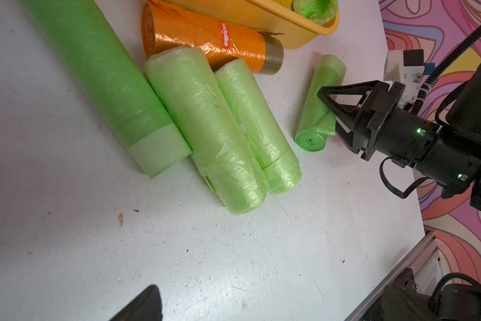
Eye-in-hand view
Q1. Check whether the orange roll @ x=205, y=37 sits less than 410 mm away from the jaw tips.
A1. yes

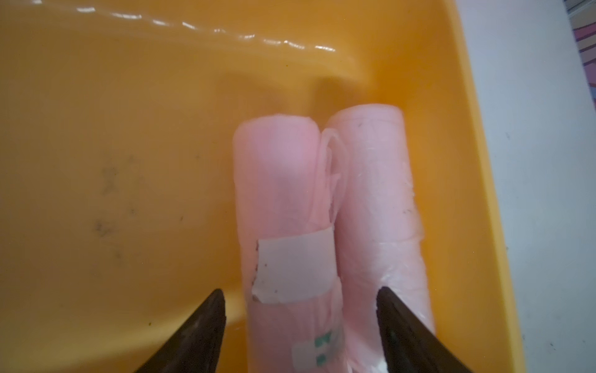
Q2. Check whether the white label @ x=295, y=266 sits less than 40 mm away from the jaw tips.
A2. yes

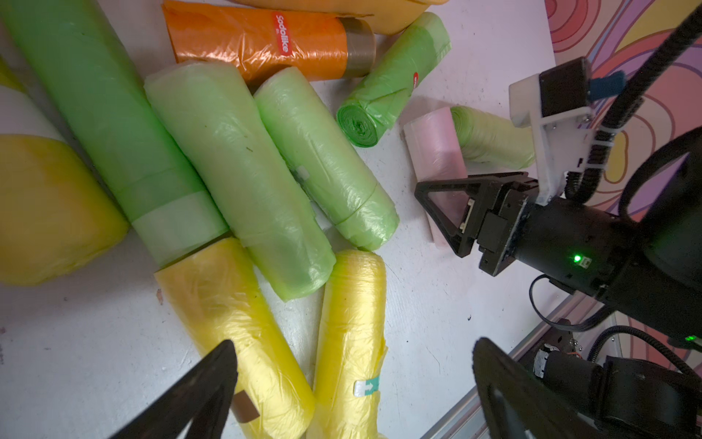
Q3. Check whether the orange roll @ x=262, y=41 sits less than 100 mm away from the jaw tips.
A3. no

